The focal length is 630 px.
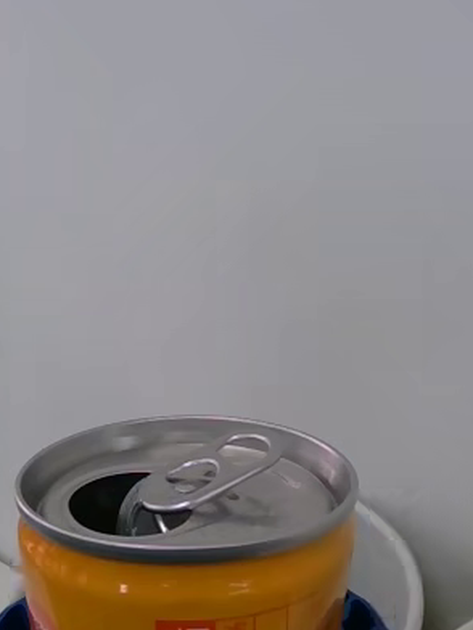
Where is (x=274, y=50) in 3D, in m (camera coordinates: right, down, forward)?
(0.016, -0.120, 0.304)

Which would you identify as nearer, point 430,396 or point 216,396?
point 430,396

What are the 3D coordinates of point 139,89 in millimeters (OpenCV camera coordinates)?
(-54, -122, 356)

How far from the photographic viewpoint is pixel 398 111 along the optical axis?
0.278m

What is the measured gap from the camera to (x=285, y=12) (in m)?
0.295

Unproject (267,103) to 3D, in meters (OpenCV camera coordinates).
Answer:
(0.014, -0.099, 0.313)

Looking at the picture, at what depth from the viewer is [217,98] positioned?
0.329 m

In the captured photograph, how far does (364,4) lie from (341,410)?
18.8 centimetres

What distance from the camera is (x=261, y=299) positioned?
0.351m

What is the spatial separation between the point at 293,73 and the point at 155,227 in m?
0.123

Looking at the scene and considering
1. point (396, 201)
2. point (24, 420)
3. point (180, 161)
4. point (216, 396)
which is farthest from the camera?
point (24, 420)

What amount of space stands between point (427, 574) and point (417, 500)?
0.161 feet

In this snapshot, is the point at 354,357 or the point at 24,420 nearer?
the point at 354,357

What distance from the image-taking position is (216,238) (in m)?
0.356

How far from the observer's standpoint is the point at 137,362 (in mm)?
428

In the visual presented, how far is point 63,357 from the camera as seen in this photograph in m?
0.478

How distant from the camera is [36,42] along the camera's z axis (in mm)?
390

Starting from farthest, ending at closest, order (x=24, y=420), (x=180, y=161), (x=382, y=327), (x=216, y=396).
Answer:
(x=24, y=420)
(x=216, y=396)
(x=180, y=161)
(x=382, y=327)

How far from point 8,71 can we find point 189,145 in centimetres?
15.1

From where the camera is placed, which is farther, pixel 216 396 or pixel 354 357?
pixel 216 396

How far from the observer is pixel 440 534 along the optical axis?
1.069 ft

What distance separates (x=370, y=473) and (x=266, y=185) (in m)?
0.161

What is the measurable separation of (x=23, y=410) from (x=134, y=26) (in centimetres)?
33.3
